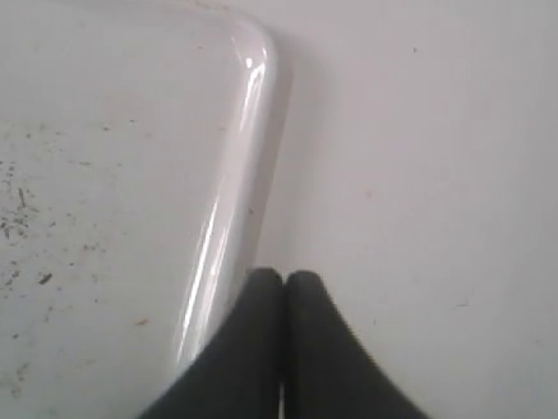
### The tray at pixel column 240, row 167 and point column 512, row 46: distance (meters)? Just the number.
0.155

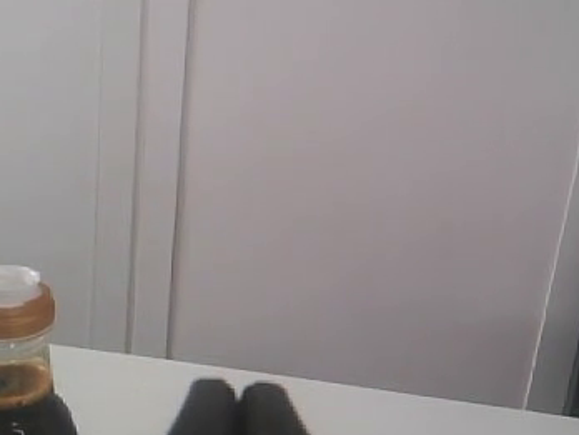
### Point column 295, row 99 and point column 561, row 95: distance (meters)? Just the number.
0.364

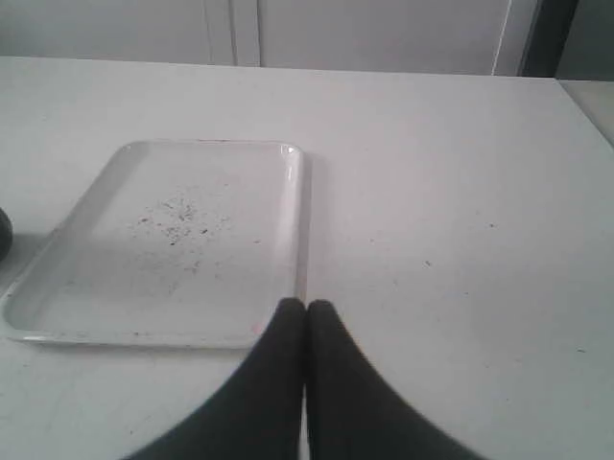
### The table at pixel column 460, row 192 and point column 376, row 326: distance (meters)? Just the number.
0.187

